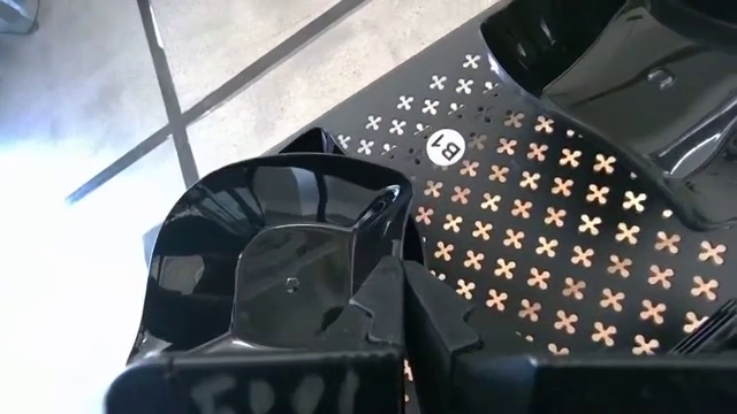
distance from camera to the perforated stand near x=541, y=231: 131 mm
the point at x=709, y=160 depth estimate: 118 mm
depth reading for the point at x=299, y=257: 140 mm
